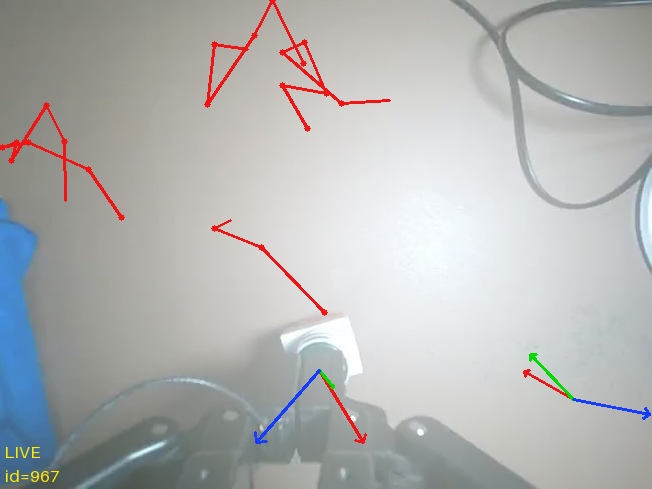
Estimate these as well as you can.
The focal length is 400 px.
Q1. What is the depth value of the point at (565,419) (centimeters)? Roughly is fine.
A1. ~24 centimetres

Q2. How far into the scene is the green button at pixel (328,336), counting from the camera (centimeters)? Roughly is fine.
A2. ~20 centimetres

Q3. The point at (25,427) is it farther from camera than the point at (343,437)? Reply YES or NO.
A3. YES

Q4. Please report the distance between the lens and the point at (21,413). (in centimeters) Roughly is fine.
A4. ~23 centimetres

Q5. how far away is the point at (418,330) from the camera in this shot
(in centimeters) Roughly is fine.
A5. ~25 centimetres

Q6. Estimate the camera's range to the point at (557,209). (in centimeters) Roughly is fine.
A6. ~24 centimetres

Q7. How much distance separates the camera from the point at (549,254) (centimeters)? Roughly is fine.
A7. ~24 centimetres

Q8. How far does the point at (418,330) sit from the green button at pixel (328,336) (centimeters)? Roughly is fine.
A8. ~7 centimetres

